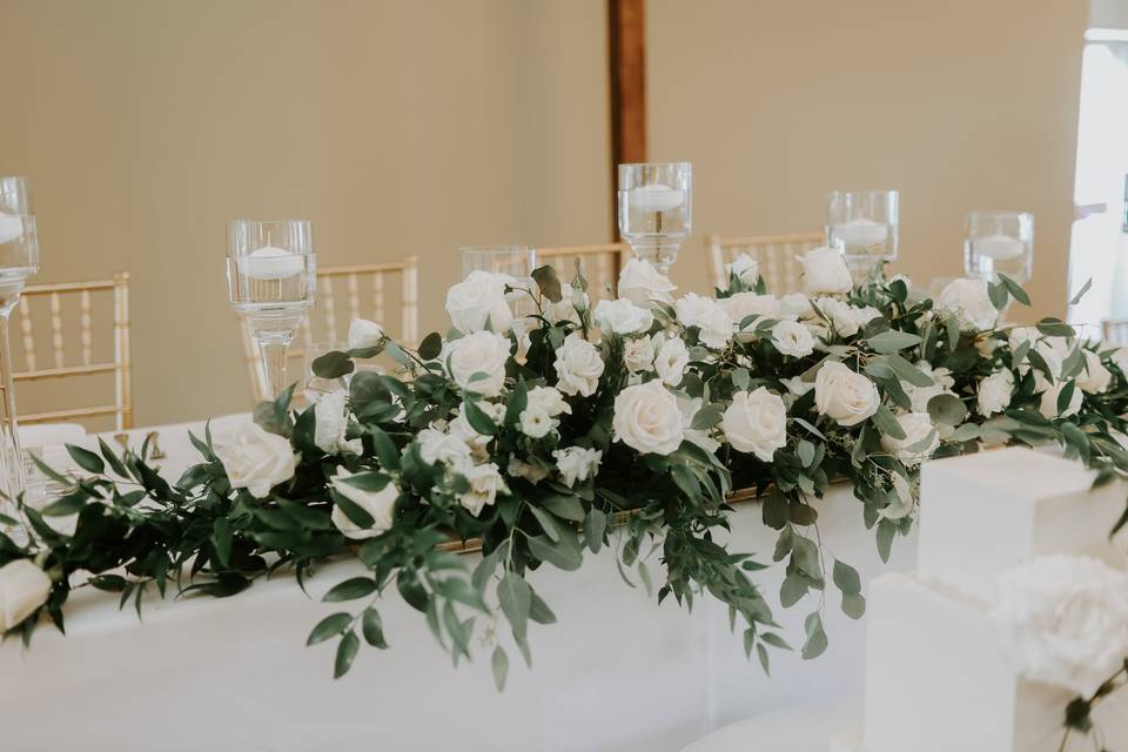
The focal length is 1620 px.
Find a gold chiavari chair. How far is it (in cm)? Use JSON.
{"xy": [331, 313], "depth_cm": 338.4}
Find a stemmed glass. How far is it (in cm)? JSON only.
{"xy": [272, 286], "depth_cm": 174.7}
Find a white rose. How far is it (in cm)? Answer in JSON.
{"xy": [255, 458], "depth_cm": 145.4}
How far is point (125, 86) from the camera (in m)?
3.853
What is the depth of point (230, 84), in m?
4.003
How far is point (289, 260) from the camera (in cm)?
174.2
